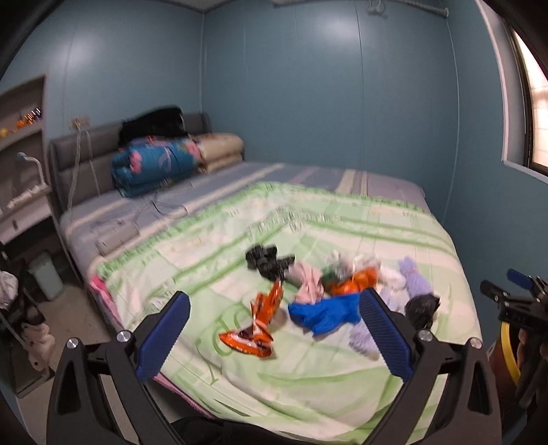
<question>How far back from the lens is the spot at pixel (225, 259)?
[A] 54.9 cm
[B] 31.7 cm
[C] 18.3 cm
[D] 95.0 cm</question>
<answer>A</answer>
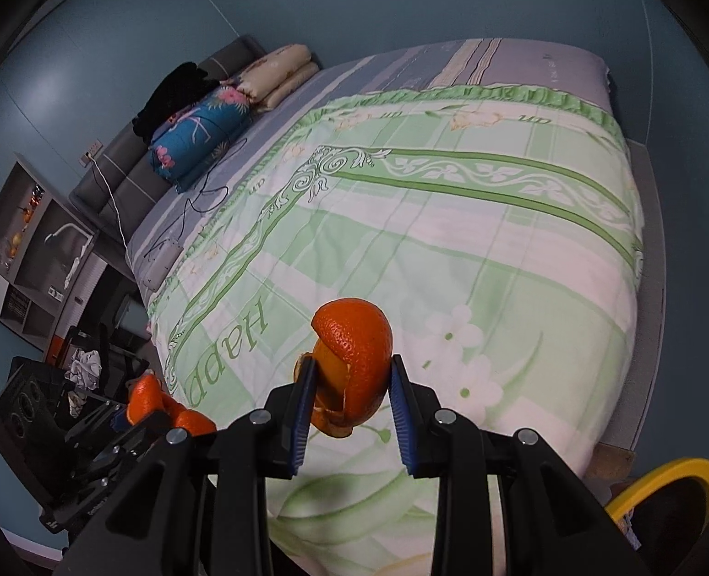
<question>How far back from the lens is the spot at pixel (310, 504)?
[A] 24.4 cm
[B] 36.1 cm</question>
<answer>A</answer>
